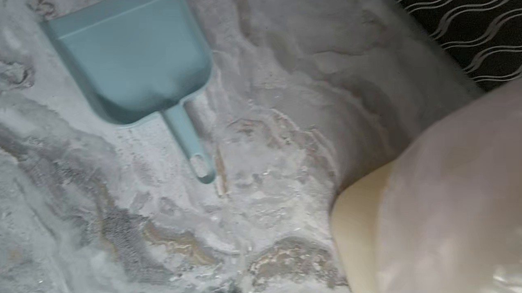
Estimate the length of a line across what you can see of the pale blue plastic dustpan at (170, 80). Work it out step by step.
Actual size ≈ 11.8 cm
Edge pixels: (100, 115), (211, 61)
Size in the image = √((211 − 100)² + (115 − 61)²) = 123 px
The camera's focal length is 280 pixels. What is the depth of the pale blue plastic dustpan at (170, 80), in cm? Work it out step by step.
Distance = focal length × actual size / size in the image = 280 × 11.8 / 123 = 26.9 cm
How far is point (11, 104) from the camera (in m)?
0.23
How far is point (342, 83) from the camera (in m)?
0.34
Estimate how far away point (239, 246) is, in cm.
30.3
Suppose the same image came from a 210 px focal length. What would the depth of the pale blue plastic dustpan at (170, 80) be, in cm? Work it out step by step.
Distance = focal length × actual size / size in the image = 210 × 11.8 / 123 = 20.1 cm
